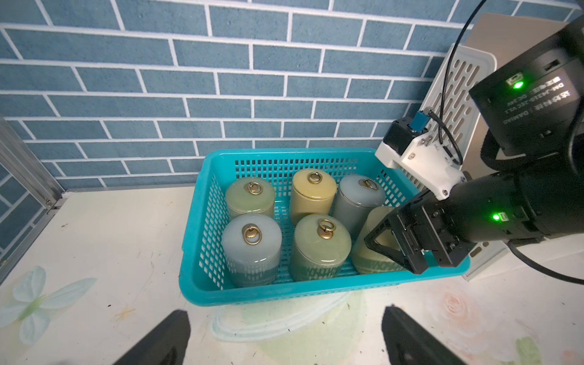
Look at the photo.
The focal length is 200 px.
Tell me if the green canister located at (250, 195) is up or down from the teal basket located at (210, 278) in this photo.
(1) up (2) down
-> 1
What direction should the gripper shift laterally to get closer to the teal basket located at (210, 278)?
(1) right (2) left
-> 2
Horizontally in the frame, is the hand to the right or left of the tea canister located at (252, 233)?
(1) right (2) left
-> 1
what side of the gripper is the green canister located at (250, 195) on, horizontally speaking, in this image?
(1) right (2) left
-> 2
